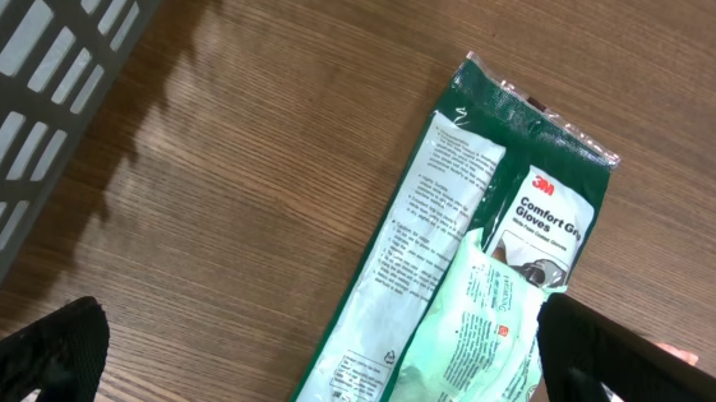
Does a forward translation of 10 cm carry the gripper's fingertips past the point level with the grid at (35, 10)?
yes

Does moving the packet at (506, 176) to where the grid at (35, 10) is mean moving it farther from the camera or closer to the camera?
closer

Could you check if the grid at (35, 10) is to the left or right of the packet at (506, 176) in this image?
left

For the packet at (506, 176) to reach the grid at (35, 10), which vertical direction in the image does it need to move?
up

